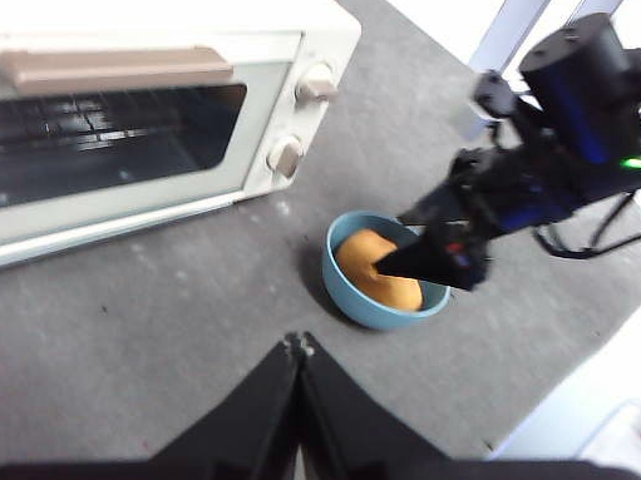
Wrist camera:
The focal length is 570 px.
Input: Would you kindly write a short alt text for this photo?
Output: A dark robot arm reaches into a container on a grey surface beside a toaster oven.
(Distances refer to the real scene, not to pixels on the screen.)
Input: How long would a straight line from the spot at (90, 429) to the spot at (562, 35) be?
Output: 39.1cm
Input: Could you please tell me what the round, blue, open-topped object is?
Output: It is a blue bowl.
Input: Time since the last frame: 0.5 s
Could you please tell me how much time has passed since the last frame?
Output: 0.5 s
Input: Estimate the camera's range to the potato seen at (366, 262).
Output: 50.5cm
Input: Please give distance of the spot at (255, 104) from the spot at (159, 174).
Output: 9.5cm
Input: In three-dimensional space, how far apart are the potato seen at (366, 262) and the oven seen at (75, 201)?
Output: 24.4cm
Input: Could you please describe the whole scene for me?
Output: A white toaster oven with a wide handle and two knobs sits on a grey surface at the upper left. To its right, a black robot arm reaches into a blue bowl holding a rounded orange-brown item. The dark fingers of another gripper show at the bottom edge.
